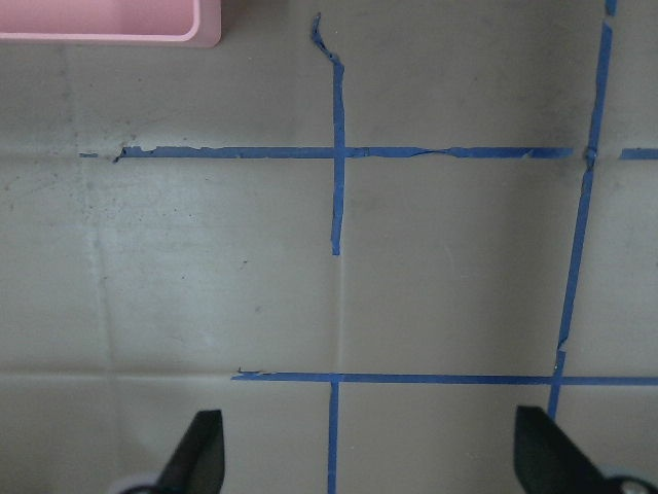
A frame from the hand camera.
What depth would a depth sensor at the camera report for the spot at pixel (251, 190), in centimeters? Digits only. 47.0
From the camera, how far is the spot at pixel (466, 36), in centimeters? Digits only. 42.7
How much distance separates the camera from the spot at pixel (402, 363), in centimeters? Digits only. 51.8
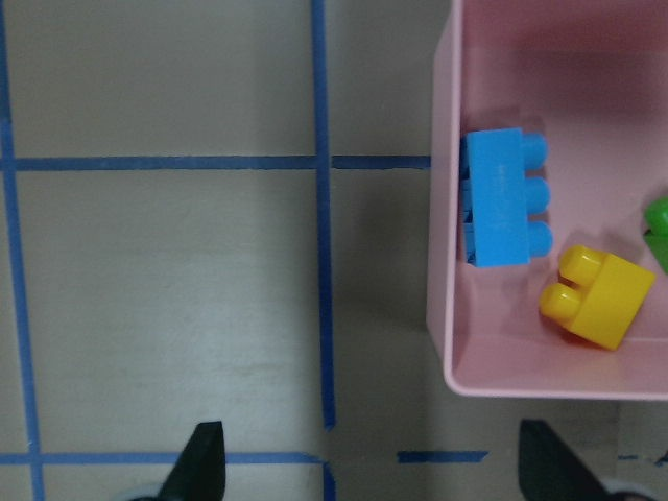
What depth would a depth sensor at the camera report for the spot at pixel (609, 101), in centimeters? Digits only. 36.3
From the camera, how far is the spot at pixel (433, 237), in centimeters? Digits only. 35.2
How much distance separates the camera from the spot at pixel (580, 119), in centimeters? Digits only. 36.4
